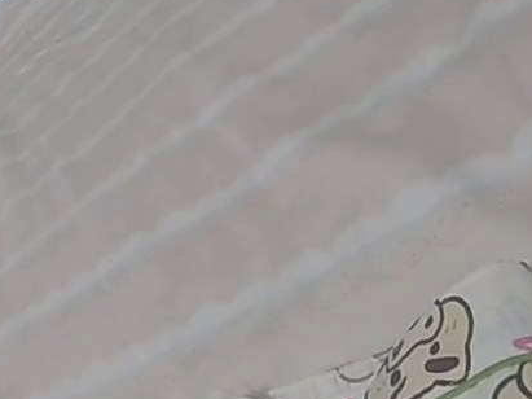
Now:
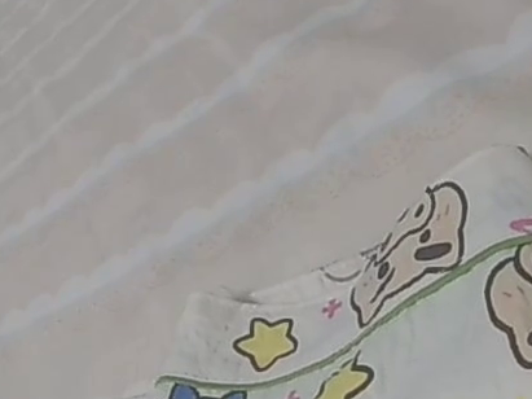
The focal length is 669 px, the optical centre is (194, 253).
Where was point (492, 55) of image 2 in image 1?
[497, 164]
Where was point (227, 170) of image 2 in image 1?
[244, 266]
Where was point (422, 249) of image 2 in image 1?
[432, 361]
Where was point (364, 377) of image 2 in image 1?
out of view
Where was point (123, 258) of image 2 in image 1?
[144, 347]
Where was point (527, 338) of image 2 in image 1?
out of view
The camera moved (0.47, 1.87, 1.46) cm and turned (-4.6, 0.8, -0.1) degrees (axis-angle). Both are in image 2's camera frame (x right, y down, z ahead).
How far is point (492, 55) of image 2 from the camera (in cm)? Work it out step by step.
Match in image 1: (497, 164)
Lens distortion: too large to triangulate
Estimated depth ≈ 22.3 cm
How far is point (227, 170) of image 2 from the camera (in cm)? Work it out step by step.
Match in image 1: (244, 266)
Lens distortion: small
Without the rotation = (244, 266) rotated by (4.6, -0.8, 0.1) degrees = (235, 212)
Disparity in y = 212 − 170 = 42 px
Pixels from centre = 212 − 253 = -41 px
Depth = (focal length × move down − pixels from centre × move ahead) / disparity = (669 × 1.87 − (-41) × 1.46) / 42 = (1251.03 − (-59.86)) / 42 = 1310.89 / 42 = 31.2 cm
